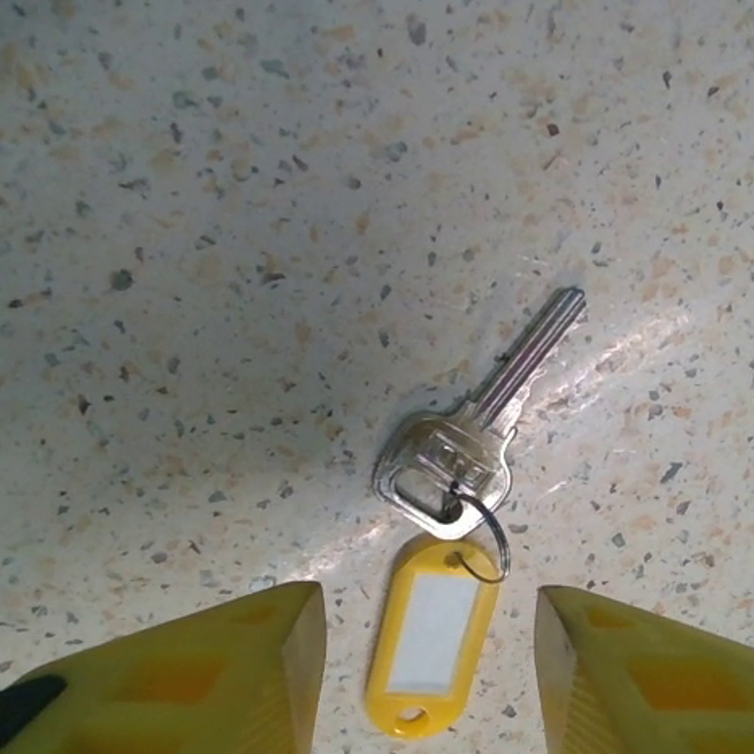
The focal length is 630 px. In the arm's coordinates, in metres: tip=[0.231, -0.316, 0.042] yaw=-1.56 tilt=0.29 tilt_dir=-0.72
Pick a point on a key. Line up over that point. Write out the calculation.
Key: pixel (438, 451)
Going straight down, the gripper lands at: (399, 522)
Offset right in the picture ≈ 0.007 m
Offset up in the picture ≈ 0.015 m
Picture right, in the arm's axes = (cos(yaw), sin(yaw)) = (cos(-1.56), sin(-1.56)) = (0.011, -1.000)
Picture up, in the arm's axes = (-sin(yaw), cos(yaw)) = (1.000, 0.011)
Move = offset right · picture right + offset up · picture up = 0.007 · (0.011, -1.000) + 0.015 · (1.000, 0.011) = (0.015, -0.007) m
New position = tip + move = (0.231, -0.316) + (0.015, -0.007) = (0.246, -0.323) m
Length of the move = √(0.015² + (-0.007)²) = 0.017 m
Lined up to begin with (within 0.02 m)? 0.017 < 0.02, so yes
